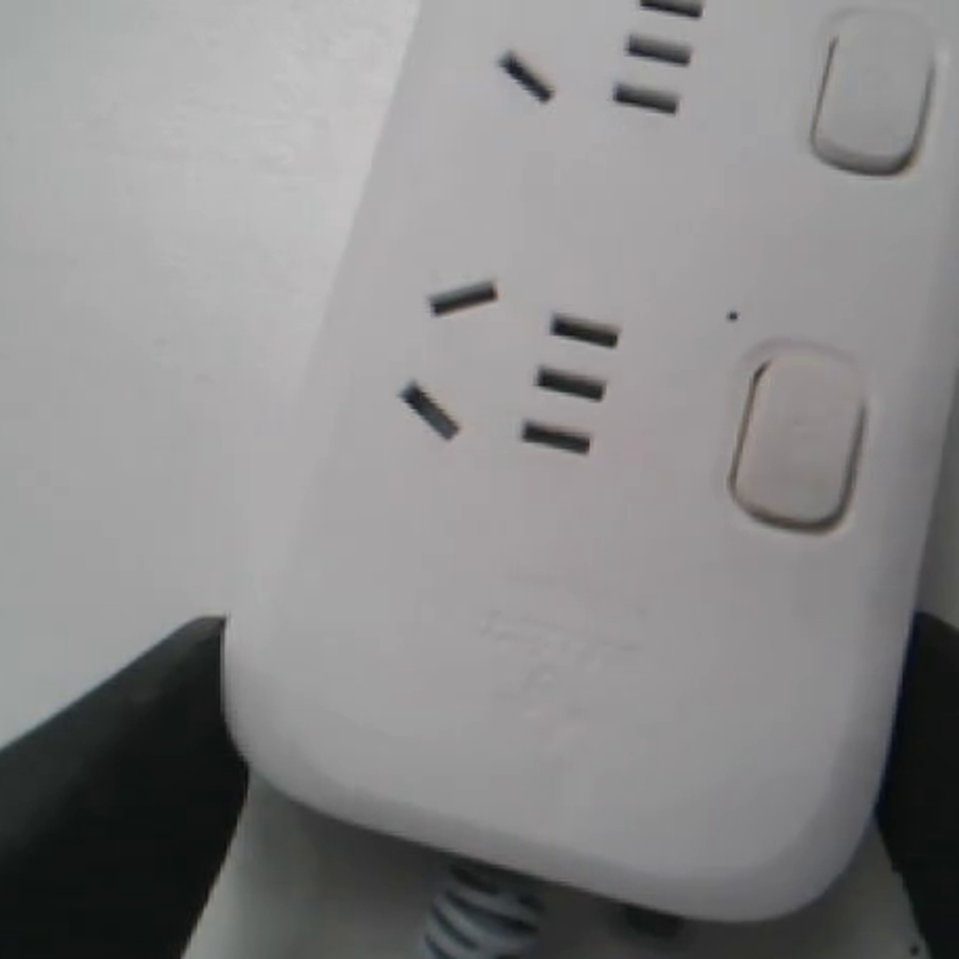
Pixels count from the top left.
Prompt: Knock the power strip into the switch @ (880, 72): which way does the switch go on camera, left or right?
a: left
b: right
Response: b

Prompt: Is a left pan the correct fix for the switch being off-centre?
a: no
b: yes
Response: a

